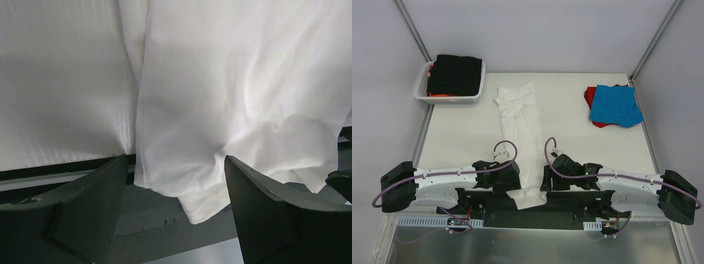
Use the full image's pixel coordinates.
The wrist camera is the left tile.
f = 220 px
Query: If I wanted my jaws lined up with the hanging hem at pixel <209, 192>, how far would I slide sideways?
A: right 3 cm
B: left 3 cm
Result: A
